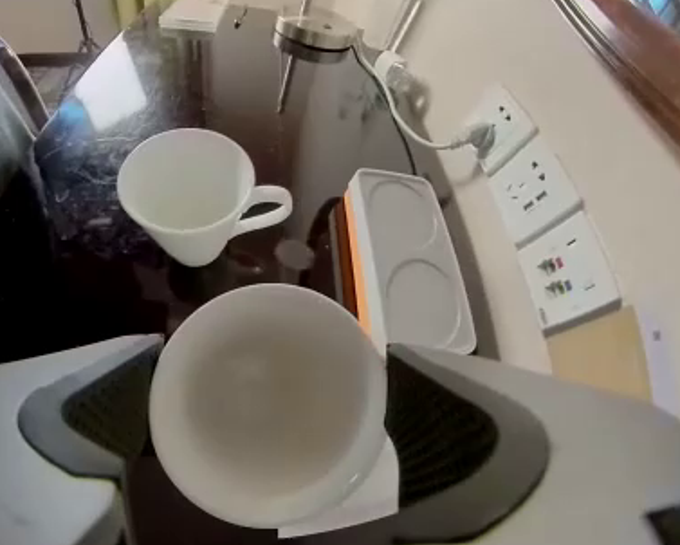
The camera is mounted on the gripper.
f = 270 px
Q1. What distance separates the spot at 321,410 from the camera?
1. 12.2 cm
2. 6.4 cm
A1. 1. 12.2 cm

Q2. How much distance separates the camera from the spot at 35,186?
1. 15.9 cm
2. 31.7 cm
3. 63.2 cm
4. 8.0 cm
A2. 1. 15.9 cm

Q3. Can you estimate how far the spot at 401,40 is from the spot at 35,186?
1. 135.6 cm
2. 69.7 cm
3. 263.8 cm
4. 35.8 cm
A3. 2. 69.7 cm

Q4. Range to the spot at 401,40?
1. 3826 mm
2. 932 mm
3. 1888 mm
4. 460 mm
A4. 4. 460 mm

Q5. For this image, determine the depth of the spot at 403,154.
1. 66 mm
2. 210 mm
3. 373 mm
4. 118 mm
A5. 3. 373 mm

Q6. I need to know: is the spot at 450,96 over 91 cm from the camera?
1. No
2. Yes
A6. 1. No

